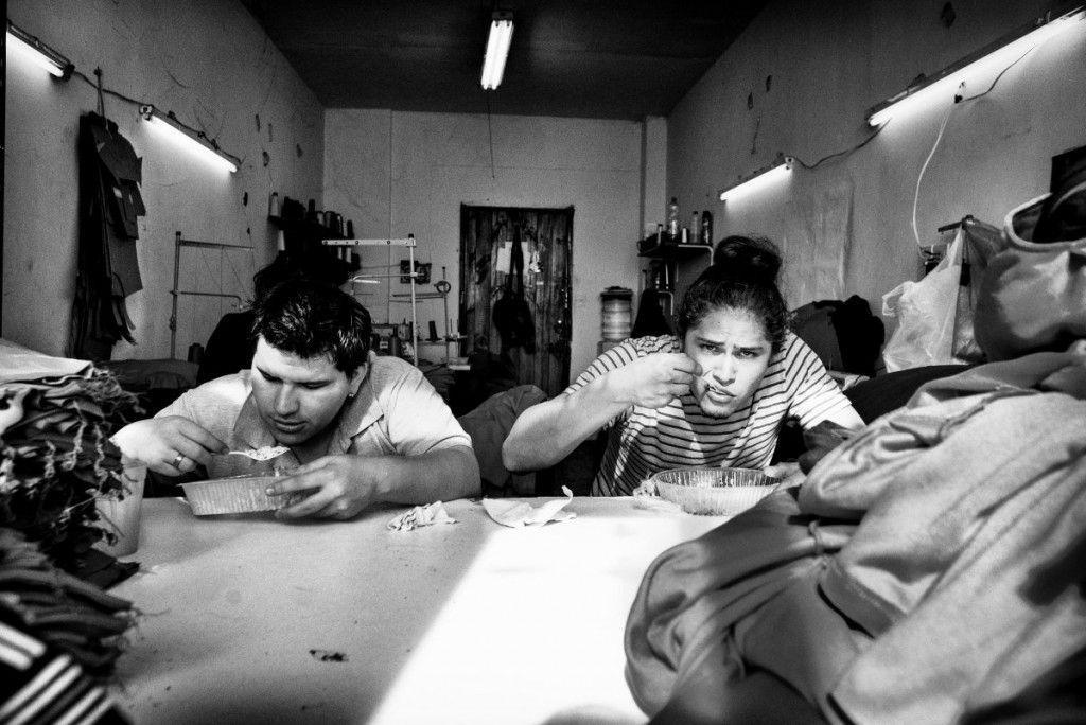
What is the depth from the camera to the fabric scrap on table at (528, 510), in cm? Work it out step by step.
Edge pixels: (483, 509), (573, 497)
Real size across the view ≈ 18.7 cm
Size in pixels = √((573 − 483)² + (509 − 497)²) = 91 px
Focal length ≈ 710 px
Depth = focal length × real size ÷ size in pixels = 710 × 18.7 ÷ 91 = 145.9 cm
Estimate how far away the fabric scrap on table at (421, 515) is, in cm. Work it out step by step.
Edge pixels: (387, 528), (452, 517)
Real size across the view ≈ 13.4 cm
Size in pixels = √((452 − 387)² + (528 − 517)²) = 66 px
Depth = focal length × real size ÷ size in pixels = 710 × 13.4 ÷ 66 = 144.2 cm
